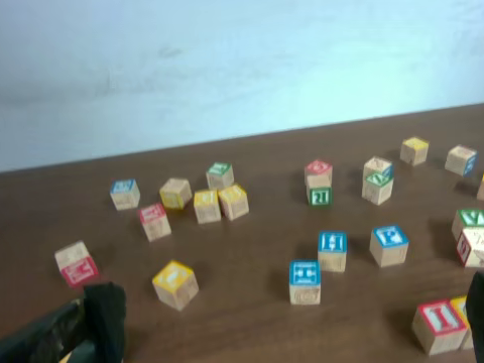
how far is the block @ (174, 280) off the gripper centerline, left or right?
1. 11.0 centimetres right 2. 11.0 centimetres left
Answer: 2
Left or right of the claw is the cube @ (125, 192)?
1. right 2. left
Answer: 2
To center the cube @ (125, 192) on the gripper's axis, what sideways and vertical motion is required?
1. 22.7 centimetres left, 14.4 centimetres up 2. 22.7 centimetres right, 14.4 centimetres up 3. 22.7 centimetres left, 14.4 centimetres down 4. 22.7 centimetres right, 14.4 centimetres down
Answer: 3
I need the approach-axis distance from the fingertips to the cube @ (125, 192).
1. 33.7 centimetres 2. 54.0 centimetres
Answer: 1
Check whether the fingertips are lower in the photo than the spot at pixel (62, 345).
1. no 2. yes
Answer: 1
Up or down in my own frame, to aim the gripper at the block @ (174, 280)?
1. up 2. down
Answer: 2
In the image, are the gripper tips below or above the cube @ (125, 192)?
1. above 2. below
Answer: 2
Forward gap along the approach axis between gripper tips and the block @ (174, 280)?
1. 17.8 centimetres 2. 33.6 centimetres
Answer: 1
